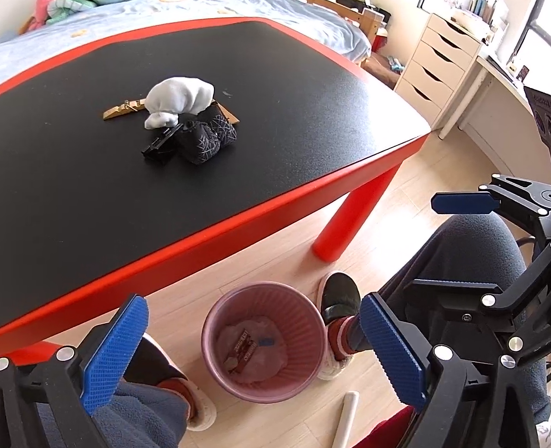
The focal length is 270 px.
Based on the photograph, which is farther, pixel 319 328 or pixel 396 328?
pixel 319 328

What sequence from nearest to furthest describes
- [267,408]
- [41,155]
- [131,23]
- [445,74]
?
[41,155] → [267,408] → [131,23] → [445,74]

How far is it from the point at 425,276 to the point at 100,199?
1.148ft

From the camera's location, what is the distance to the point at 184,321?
1.882ft

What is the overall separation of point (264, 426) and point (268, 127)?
60.1 cm

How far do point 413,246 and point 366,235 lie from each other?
20.3 cm

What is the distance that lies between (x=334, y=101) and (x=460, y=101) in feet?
4.666

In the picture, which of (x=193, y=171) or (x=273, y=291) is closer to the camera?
(x=193, y=171)

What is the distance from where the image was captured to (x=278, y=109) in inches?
11.36

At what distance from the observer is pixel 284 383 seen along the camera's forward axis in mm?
428

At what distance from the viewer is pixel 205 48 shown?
360 mm

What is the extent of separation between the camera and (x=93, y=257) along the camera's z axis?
0.157 meters

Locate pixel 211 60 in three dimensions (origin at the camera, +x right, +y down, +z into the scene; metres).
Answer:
(-0.092, -0.246, 0.336)

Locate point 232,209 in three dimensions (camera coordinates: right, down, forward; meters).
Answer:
(-0.033, -0.011, 0.203)

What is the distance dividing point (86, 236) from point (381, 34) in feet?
7.765

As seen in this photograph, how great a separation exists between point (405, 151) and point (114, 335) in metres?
0.381

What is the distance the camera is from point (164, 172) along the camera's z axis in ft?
0.687

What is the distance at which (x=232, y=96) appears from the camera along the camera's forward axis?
11.32 inches

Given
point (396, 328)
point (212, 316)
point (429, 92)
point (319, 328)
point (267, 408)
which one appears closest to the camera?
point (396, 328)

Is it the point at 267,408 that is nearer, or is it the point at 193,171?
the point at 193,171

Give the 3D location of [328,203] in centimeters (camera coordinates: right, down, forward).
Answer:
(5.6, -2.2, 27.4)

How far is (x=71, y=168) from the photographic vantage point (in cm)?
19.1

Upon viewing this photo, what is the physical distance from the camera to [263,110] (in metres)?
0.282
